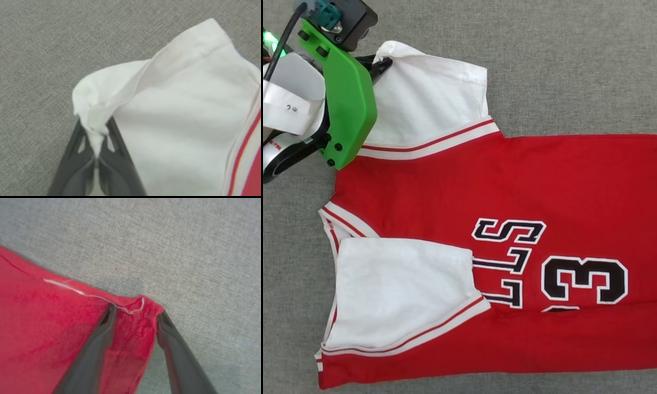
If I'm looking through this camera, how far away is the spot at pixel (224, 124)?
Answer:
It's 16.4 cm away.
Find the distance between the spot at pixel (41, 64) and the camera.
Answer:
That's 18.7 cm.
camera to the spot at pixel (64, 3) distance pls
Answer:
Somewhere near 20.8 cm.
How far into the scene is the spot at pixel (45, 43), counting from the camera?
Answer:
It's about 19.4 cm away.
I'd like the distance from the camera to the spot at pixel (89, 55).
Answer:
About 18.9 cm.
